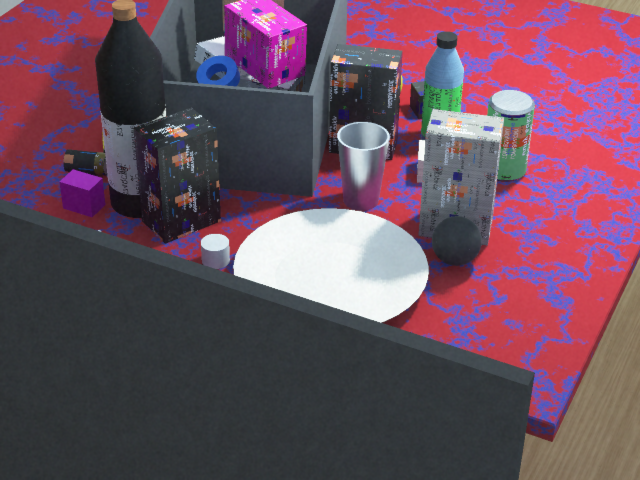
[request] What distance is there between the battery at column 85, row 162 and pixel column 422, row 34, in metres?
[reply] 0.69 m
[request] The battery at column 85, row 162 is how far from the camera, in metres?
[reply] 1.88 m
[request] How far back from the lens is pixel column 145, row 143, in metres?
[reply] 1.70 m
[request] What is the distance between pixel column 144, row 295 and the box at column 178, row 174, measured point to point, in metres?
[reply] 0.38 m
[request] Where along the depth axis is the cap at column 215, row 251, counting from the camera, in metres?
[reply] 1.71 m
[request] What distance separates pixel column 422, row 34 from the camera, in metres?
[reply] 2.25 m
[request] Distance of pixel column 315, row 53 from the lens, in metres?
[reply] 2.15 m
